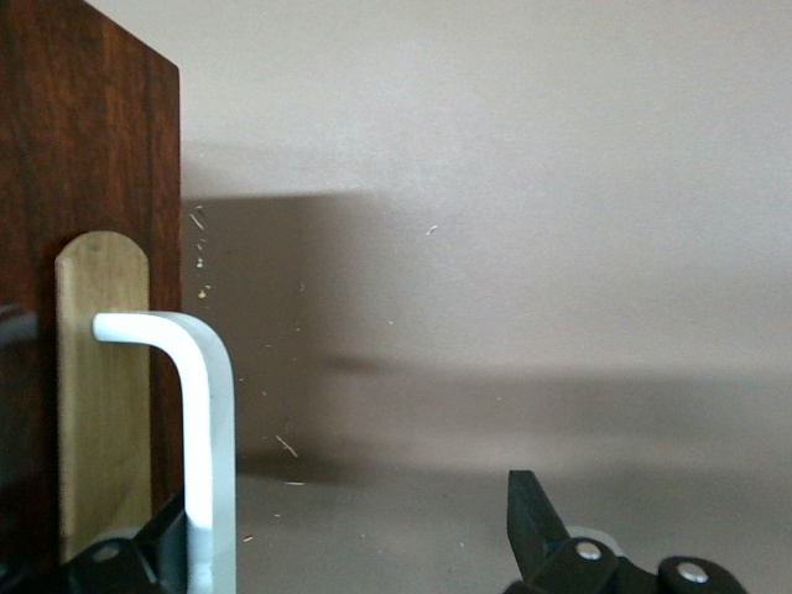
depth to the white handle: 11 cm
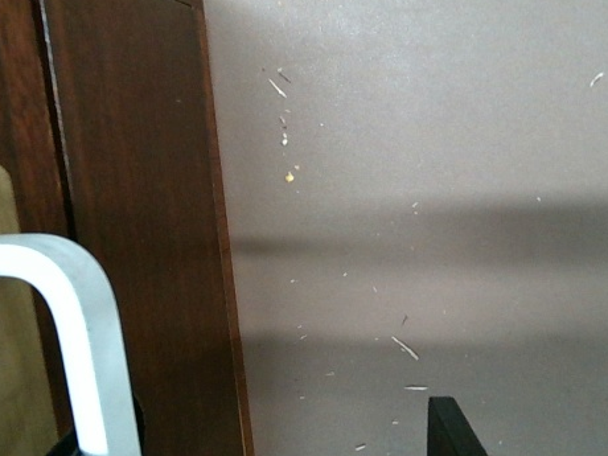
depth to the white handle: 11 cm
